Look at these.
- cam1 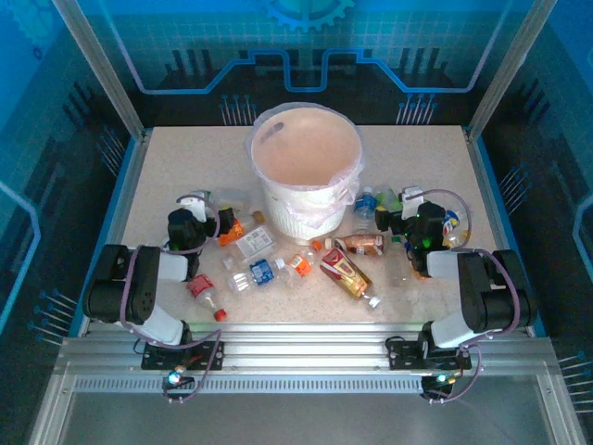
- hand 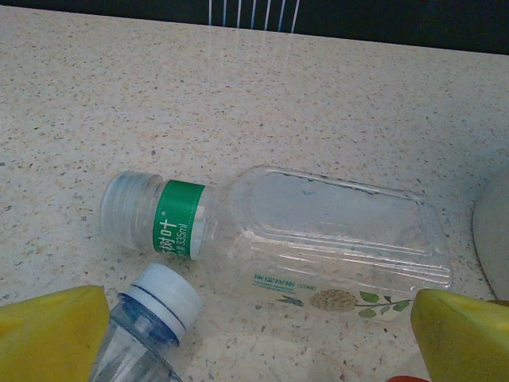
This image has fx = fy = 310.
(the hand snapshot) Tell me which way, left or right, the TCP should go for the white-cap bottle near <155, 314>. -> Measured against the claw, the white-cap bottle near <155, 314> lies left.
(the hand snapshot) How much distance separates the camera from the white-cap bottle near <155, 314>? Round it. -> The white-cap bottle near <155, 314> appears at a camera distance of 12 centimeters.
